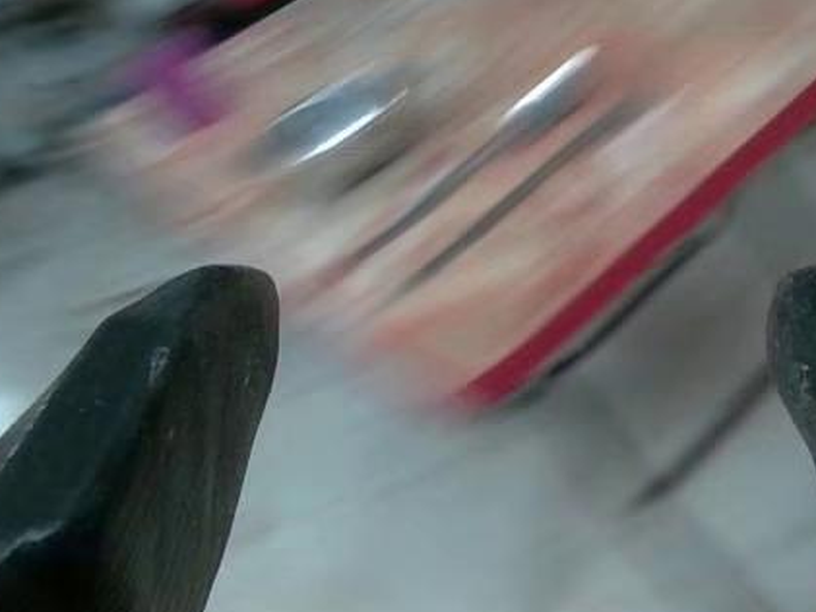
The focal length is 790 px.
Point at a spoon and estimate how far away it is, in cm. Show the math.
Pixel: (559, 93)
Edges: (347, 265), (588, 71)
Apparent size = √((588 - 347)² + (265 - 71)²) = 309 px
Real size ≈ 18.1 cm
Distance from the camera = focal length · real size / apparent size = 790 · 18.1 / 309 = 46.3 cm
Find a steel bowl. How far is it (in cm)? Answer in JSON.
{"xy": [357, 122], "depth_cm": 53.2}
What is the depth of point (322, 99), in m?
0.562
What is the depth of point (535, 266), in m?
0.354
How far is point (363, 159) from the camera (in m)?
0.496
